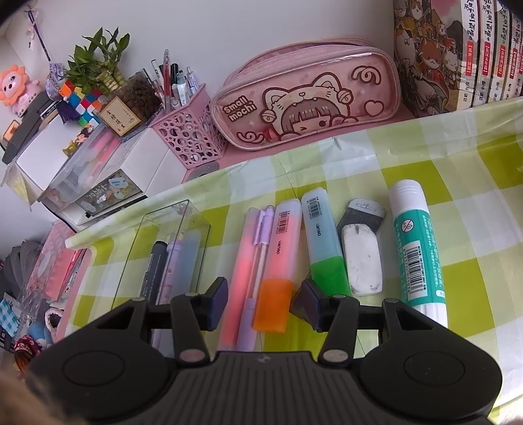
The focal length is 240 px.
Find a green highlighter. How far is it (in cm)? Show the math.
Location: (322, 245)
Endpoints: (308, 247), (339, 240)
Size in the image = sqrt((339 - 308)^2 + (247 - 240)^2) = 32 px
Physical size ≈ 2.4 cm
Depth = focal length * physical size / size in the image = 240 * 2.4 / 32 = 18.0 cm
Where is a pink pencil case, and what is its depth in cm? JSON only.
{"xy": [307, 104], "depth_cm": 24.3}
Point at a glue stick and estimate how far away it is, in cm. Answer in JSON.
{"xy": [415, 242], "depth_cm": 13.3}
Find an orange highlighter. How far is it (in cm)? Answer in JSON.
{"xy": [280, 258], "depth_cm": 18.7}
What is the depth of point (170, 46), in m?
0.260
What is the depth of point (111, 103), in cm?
26.0
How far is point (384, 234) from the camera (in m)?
0.175
